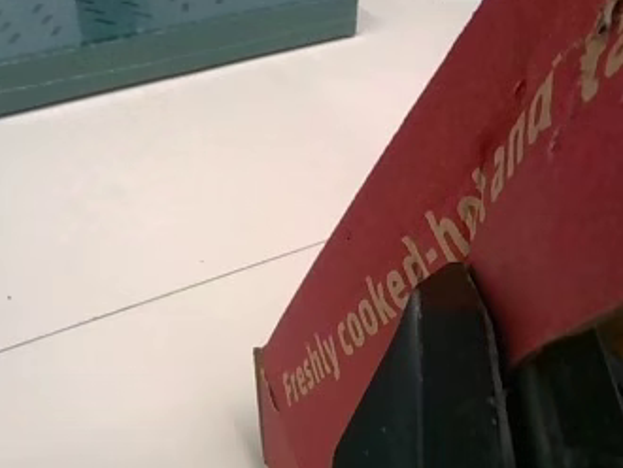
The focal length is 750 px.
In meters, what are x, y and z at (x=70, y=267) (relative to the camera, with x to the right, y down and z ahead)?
(-0.095, 0.013, 0.313)

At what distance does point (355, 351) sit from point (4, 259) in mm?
221

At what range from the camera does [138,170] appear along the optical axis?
372mm

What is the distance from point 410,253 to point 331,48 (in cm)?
38.3

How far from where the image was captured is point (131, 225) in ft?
1.101

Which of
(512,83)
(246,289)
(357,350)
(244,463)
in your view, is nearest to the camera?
(512,83)

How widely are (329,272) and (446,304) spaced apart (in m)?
0.072

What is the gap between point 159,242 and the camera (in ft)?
1.072

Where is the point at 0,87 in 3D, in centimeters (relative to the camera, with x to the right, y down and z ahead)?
(-15.7, -7.5, 40.3)

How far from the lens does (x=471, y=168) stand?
0.099 m

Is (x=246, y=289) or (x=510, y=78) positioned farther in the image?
(x=246, y=289)

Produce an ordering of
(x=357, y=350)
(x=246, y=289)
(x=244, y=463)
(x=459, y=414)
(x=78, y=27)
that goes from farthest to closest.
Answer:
1. (x=78, y=27)
2. (x=246, y=289)
3. (x=244, y=463)
4. (x=357, y=350)
5. (x=459, y=414)

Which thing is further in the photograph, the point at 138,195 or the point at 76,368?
the point at 138,195

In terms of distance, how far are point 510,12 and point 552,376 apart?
0.046 m

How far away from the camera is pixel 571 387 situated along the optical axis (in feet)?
0.217

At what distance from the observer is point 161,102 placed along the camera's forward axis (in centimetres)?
42.7

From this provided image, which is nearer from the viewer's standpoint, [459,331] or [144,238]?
[459,331]

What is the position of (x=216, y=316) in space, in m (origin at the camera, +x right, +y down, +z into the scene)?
(-0.035, 0.031, 0.288)

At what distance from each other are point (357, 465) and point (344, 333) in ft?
0.255

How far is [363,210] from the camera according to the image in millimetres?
132

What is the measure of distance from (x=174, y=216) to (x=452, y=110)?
252mm

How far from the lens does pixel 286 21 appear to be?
462 millimetres

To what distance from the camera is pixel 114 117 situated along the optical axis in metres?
0.412
